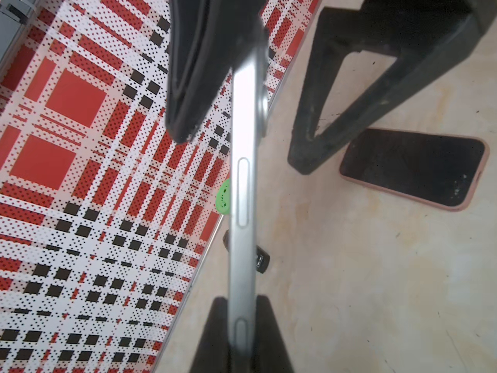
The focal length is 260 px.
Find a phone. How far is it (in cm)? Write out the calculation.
Location: (421, 167)
Opposite edges: (403, 196), (422, 132)
Apparent size = √((422 − 403)² + (196 − 132)²) = 67 px
Actual size ≈ 7.3 cm
Distance = focal length × actual size ÷ apparent size = 260 × 7.3 ÷ 67 = 28.3 cm
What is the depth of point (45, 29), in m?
0.409
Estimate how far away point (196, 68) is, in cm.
7.1
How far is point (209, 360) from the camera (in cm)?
6.5
